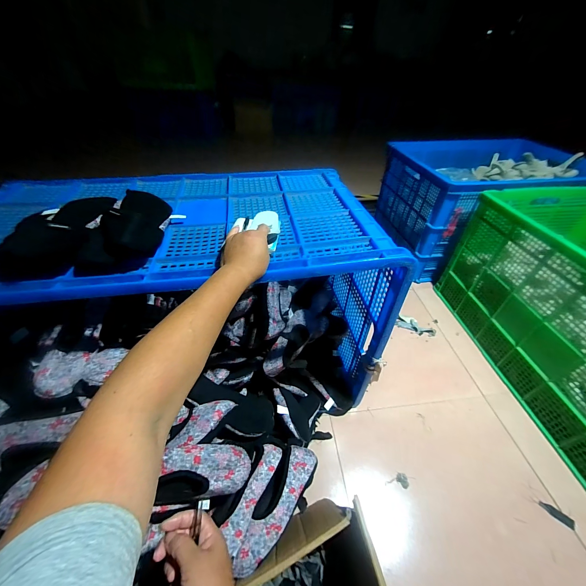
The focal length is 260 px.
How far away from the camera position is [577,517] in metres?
0.72

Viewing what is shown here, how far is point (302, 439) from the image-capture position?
0.67 meters

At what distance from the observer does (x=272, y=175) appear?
86.0 cm

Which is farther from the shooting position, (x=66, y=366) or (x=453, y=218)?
(x=453, y=218)

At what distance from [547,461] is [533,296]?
0.53m

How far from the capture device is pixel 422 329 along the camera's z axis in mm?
1202

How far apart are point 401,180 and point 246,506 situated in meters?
1.56

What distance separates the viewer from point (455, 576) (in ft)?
2.15

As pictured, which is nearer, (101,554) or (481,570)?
(101,554)

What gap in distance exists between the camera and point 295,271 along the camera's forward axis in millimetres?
469

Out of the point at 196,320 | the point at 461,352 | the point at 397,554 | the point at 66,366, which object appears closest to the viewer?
the point at 196,320

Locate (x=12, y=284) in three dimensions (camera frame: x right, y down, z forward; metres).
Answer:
(-0.460, -0.013, 0.424)

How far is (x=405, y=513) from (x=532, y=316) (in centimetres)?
79.3

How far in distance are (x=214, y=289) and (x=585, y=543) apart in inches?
45.74

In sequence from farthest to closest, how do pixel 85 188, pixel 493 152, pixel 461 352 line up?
1. pixel 493 152
2. pixel 461 352
3. pixel 85 188

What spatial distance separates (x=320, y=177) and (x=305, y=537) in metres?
0.93

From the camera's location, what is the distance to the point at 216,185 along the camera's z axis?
0.80m

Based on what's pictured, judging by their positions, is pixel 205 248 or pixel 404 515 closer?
pixel 205 248

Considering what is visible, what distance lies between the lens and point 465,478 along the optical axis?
2.631 ft

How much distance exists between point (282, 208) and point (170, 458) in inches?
23.66

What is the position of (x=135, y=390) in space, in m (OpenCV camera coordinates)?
(-0.141, 0.087, 0.231)

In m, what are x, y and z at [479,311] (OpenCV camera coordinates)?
(0.831, 0.084, 1.155)

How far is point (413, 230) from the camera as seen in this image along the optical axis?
1.37m
